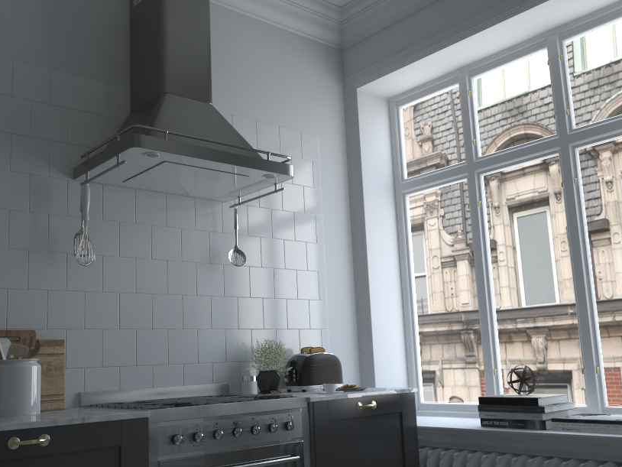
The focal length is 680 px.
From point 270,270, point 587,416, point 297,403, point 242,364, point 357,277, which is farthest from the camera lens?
point 357,277

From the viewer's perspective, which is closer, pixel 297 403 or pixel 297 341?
pixel 297 403

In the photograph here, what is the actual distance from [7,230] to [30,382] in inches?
26.8

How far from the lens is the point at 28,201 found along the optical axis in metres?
2.86

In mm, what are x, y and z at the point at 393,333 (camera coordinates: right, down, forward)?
(501, 613, 4152)

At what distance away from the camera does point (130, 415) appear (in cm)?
235

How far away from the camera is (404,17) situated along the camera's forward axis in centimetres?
404

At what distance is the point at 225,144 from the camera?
2922mm

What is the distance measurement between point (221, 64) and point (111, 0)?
2.20 ft

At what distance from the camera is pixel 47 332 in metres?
2.82

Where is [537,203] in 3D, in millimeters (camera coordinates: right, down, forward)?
(1215, -159, 3691)

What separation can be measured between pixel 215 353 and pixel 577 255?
1.88 metres

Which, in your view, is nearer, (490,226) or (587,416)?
(587,416)

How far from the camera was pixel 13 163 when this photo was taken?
9.34 feet

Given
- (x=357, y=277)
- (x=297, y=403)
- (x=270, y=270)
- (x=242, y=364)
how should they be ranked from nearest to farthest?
(x=297, y=403), (x=242, y=364), (x=270, y=270), (x=357, y=277)

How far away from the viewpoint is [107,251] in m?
3.07

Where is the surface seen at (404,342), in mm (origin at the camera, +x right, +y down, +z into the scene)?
(580, 674, 4212)

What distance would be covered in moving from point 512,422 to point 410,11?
2.35 metres

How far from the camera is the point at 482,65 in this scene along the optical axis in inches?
158

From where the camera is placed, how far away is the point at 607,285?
3371mm

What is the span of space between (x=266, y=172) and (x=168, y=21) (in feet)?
2.76

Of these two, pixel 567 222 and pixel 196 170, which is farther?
pixel 567 222

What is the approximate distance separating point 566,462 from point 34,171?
2.58 metres
